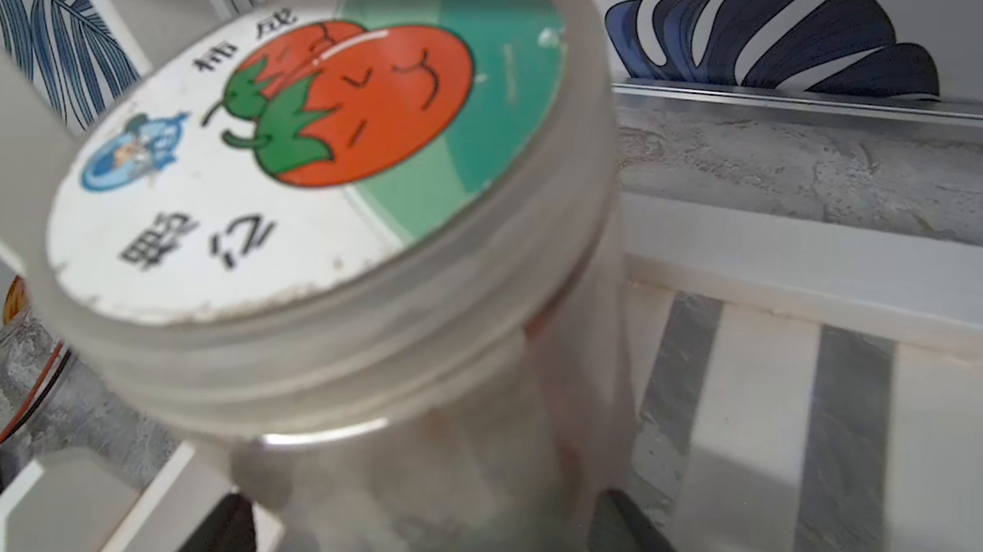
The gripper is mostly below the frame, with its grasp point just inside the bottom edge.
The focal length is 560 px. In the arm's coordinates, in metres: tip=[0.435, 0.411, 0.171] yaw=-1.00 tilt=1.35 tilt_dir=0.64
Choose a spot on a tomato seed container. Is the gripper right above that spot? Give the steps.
Tomato seed container: at (327, 273)
Where the gripper would land: (431, 526)
Error right in the image ≈ 0.005 m (measured in the arm's xy plane; from this camera angle, the point appears left of the landing spot)
Error up in the image ≈ -0.001 m
Image right, in the arm's axes = (cos(yaw), sin(yaw)) = (cos(-1.00), sin(-1.00)) = (0.540, -0.841)
Image up, in the arm's axes = (-sin(yaw), cos(yaw)) = (0.841, 0.540)
Move = error right × image right + error up × image up = 0.005 × (0.540, -0.841) + (-0.001) × (0.841, 0.540) = (0.002, -0.005) m
New position = tip + move = (0.435, 0.411) + (0.002, -0.005) = (0.437, 0.406) m
Distance to move = √(0.002² + (-0.005)²) = 0.005 m
Lined up (within 0.02 m)? 0.005 < 0.02, so yes
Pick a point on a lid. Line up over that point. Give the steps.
Lid: at (305, 144)
Where the gripper would land: (431, 526)
Error right in the image ≈ 0.000 m
Error up in the image ≈ 0.020 m
Image right, in the arm's axes = (cos(yaw), sin(yaw)) = (cos(-1.00), sin(-1.00)) = (0.540, -0.841)
Image up, in the arm's axes = (-sin(yaw), cos(yaw)) = (0.841, 0.540)
Move = error right × image right + error up × image up = 0.000 × (0.540, -0.841) + 0.020 × (0.841, 0.540) = (0.017, 0.011) m
New position = tip + move = (0.435, 0.411) + (0.017, 0.011) = (0.452, 0.422) m
Distance to move = √(0.017² + 0.011²) = 0.02025 m
Lined up to begin with (within 0.02 m)? 0.02025 ≥ 0.02, so no
